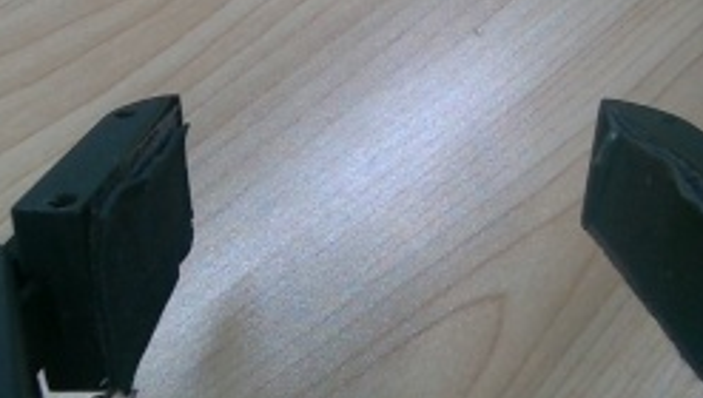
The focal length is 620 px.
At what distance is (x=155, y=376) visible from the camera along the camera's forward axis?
0.403 ft

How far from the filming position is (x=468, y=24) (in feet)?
0.539

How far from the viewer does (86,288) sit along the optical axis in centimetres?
7.3

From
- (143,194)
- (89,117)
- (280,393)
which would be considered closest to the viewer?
(143,194)

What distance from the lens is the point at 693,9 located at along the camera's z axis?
0.559 ft

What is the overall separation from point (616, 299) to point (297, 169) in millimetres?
75

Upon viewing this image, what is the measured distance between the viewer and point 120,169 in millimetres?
79

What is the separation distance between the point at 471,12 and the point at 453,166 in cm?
4.9

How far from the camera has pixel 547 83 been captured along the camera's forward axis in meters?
0.157

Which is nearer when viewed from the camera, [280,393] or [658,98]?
[280,393]

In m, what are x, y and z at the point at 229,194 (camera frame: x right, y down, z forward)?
(-0.028, -0.001, 0.140)

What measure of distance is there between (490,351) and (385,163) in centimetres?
4.7

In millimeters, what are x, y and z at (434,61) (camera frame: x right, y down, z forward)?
(21, -36, 158)

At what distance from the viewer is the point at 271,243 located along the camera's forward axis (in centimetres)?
13.5

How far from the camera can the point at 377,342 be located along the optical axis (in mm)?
127

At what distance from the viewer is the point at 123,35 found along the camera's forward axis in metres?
0.158

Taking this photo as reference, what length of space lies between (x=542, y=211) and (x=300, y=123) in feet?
0.197

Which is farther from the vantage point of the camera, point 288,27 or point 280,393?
point 288,27

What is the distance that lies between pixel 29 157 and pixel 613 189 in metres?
0.124

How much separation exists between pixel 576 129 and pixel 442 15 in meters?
0.047

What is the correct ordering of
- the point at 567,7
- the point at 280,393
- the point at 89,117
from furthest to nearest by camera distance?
the point at 567,7 → the point at 89,117 → the point at 280,393

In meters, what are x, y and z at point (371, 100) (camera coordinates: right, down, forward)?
(0.005, -0.024, 0.152)

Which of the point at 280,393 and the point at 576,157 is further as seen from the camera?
the point at 576,157
